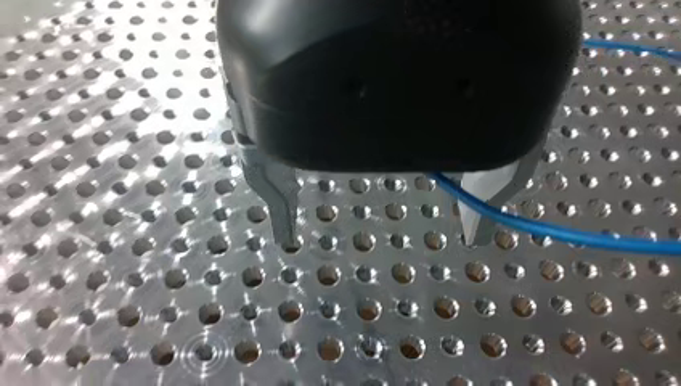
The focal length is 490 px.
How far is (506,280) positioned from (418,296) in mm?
35

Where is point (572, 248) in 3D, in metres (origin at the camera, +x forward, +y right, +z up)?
(0.196, 0.090, -0.016)

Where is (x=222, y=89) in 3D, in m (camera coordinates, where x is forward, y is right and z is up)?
(0.241, -0.061, 0.059)

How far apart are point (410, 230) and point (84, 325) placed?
126mm

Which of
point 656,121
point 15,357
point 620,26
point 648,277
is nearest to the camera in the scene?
point 15,357

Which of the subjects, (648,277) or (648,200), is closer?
(648,277)

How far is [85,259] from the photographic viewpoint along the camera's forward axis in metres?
0.189

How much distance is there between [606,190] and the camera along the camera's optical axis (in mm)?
212

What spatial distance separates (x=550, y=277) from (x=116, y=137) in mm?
196

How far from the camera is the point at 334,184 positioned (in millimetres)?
211

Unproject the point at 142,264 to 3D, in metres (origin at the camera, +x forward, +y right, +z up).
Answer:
(0.188, -0.078, -0.022)

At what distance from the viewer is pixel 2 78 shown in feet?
0.794

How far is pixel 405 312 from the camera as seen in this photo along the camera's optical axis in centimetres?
18.0

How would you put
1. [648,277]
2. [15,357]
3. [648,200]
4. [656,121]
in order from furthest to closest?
[656,121]
[648,200]
[648,277]
[15,357]

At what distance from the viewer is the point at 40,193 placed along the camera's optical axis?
8.07 inches

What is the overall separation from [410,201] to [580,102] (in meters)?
0.107

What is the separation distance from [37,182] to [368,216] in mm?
141

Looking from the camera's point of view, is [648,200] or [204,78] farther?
[204,78]

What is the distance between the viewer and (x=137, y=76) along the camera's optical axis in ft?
0.804

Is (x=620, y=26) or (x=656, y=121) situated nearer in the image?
(x=656, y=121)

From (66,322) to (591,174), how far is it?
22.0 centimetres

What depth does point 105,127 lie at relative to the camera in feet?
0.741

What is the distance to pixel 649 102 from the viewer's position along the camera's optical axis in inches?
9.53
